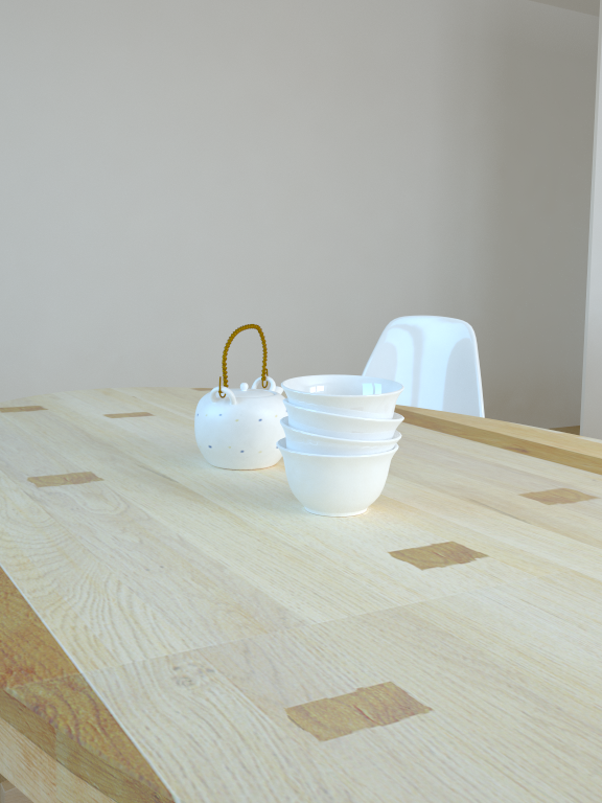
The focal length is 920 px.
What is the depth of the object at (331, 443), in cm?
114.9
